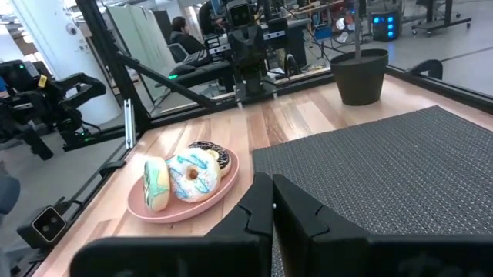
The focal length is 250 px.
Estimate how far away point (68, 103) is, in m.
0.728
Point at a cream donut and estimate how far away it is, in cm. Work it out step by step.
Location: (194, 166)
Endpoints: (171, 179), (219, 170)
Size in pixels = sqrt((219 - 171)^2 + (179 - 170)^2) = 49 px
Actual size ≈ 7.3 cm
Depth = focal length * actual size / size in pixels = 250 * 7.3 / 49 = 37.2 cm
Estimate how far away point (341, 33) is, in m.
3.719
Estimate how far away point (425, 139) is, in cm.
37.9
